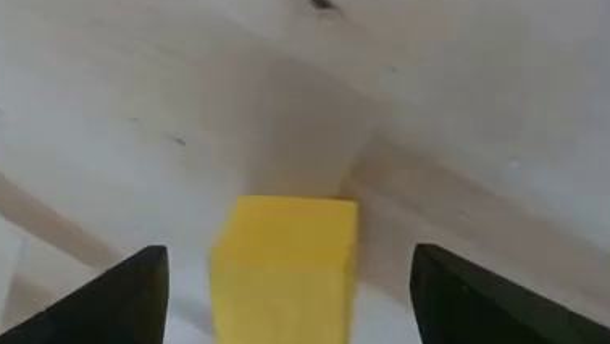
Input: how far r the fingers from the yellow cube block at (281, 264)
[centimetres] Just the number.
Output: 0.7
